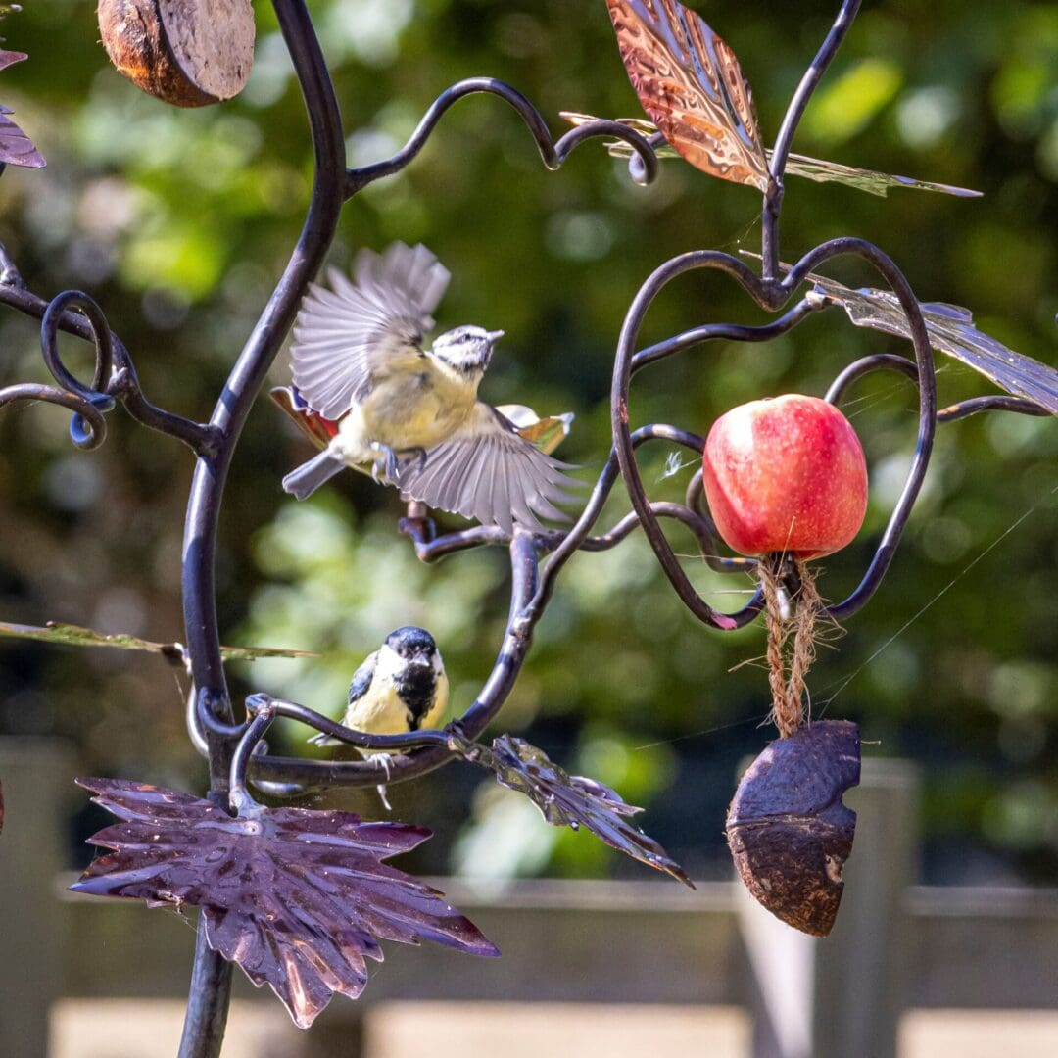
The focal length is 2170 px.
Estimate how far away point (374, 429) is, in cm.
107.0
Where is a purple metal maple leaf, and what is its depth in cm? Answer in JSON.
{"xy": [273, 887], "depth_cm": 80.7}
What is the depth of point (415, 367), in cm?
109.2
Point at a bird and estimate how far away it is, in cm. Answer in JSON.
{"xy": [413, 397], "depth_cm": 107.6}
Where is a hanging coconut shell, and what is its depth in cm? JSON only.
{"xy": [796, 824], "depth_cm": 88.3}
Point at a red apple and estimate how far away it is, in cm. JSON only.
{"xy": [785, 476], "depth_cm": 94.3}
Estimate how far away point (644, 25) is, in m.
0.951
